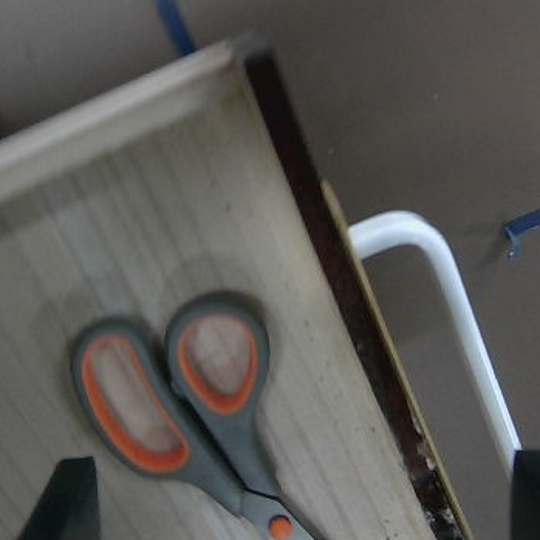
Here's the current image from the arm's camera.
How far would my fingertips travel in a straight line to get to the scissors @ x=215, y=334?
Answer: 12.4 cm
